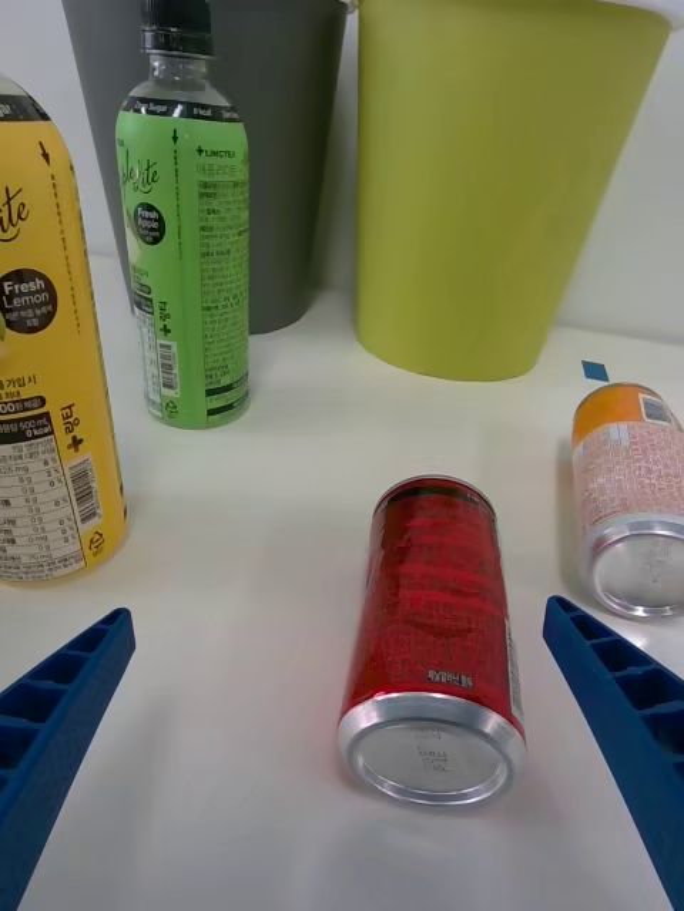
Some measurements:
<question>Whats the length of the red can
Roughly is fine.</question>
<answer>11 cm</answer>
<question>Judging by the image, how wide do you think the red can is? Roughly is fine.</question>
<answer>5 cm</answer>
